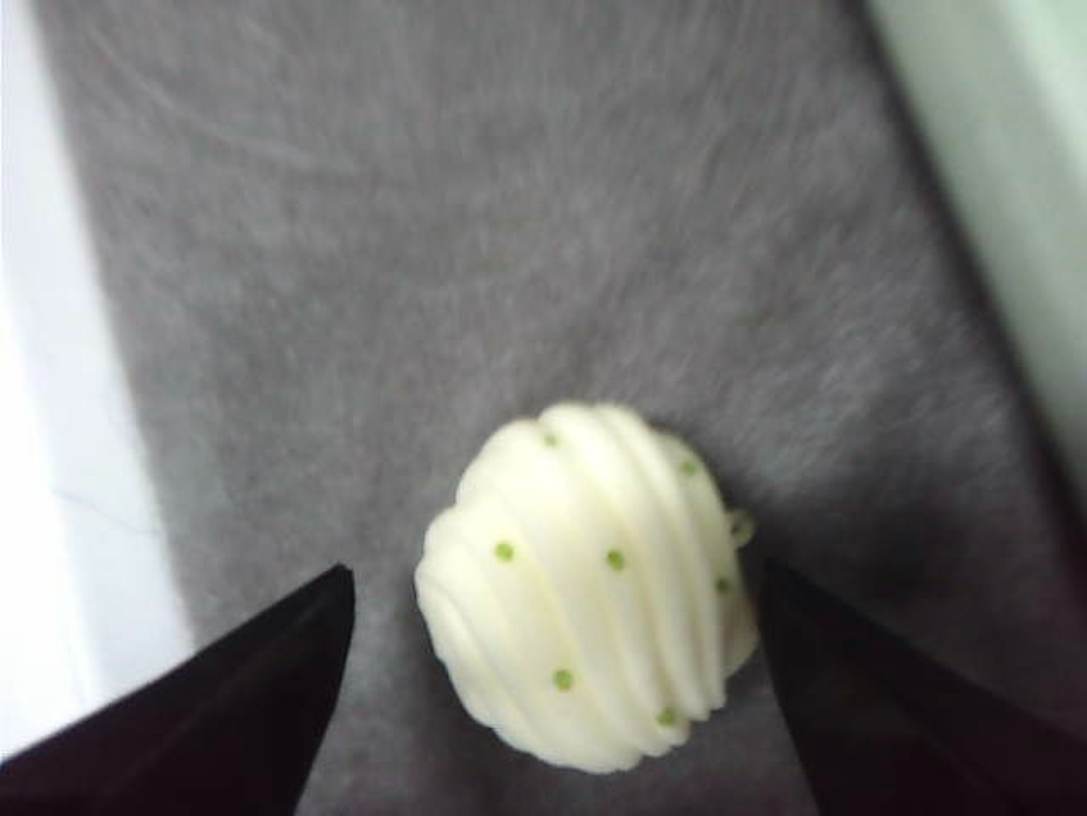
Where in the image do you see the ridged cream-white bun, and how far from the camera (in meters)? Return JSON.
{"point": [585, 578], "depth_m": 0.110}

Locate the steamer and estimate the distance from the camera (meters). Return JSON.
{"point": null, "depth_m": null}

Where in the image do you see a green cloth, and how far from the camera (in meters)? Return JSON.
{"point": null, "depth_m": null}

